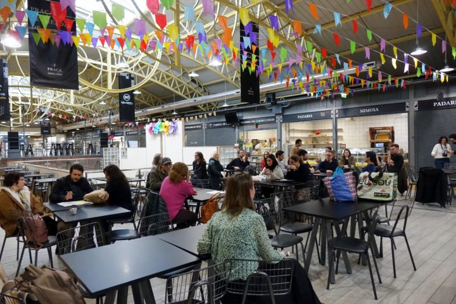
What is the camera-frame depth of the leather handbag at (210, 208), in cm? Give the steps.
Edges: (219, 196), (199, 217)
Real size across the view: about 36.4 cm
Apparent size = sqrt((219 - 199)^2 + (217 - 196)^2) = 29 px
Focal length: about 300 px
Depth = focal length * real size / apparent size = 300 * 36.4 / 29 = 376.6 cm
